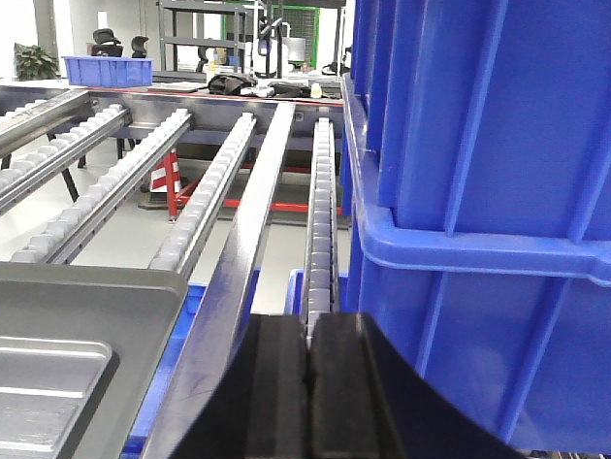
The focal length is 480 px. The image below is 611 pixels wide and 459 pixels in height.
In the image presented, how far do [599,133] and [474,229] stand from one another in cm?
7.6

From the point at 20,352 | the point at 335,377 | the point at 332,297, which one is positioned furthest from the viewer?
the point at 332,297

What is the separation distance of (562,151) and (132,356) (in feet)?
1.083

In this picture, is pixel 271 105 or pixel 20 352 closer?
pixel 20 352

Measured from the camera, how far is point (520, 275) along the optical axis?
0.879ft

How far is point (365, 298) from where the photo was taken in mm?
289

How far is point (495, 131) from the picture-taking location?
24.3 centimetres

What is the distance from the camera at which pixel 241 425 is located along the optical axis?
7.7 centimetres

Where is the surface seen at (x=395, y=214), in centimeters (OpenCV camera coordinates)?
(5.1, -0.8, 27.3)

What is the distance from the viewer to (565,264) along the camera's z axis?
24.5 cm

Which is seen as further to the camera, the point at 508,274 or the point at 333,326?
the point at 508,274

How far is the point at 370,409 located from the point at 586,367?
275 mm

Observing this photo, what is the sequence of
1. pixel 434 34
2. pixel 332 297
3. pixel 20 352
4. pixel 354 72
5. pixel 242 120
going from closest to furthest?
pixel 434 34 → pixel 20 352 → pixel 332 297 → pixel 354 72 → pixel 242 120

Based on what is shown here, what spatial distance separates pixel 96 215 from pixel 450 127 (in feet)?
1.860

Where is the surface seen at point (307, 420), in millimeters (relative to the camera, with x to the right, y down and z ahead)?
(0, 31, 78)

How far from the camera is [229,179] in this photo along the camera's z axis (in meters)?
0.829

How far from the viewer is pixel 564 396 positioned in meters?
0.311

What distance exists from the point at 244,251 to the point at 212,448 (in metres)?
0.440

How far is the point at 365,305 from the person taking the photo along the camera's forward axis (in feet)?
0.949

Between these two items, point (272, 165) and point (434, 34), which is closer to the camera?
point (434, 34)

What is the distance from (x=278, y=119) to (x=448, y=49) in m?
0.851

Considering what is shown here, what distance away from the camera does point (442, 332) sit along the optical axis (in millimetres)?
289

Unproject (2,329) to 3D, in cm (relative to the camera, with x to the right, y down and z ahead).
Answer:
(-25.9, 8.5, 41.4)
